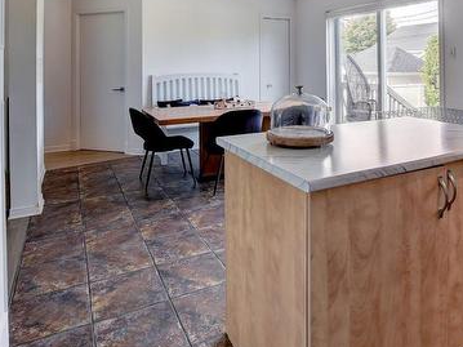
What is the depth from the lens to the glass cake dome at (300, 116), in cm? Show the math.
Edges: (266, 134), (333, 134)
Real size across the line of sight ≈ 30.6 cm
Apparent size = 333 − 266 = 67 px
Focal length ≈ 400 px
Depth = focal length × real size / apparent size = 400 × 30.6 / 67 = 182.7 cm
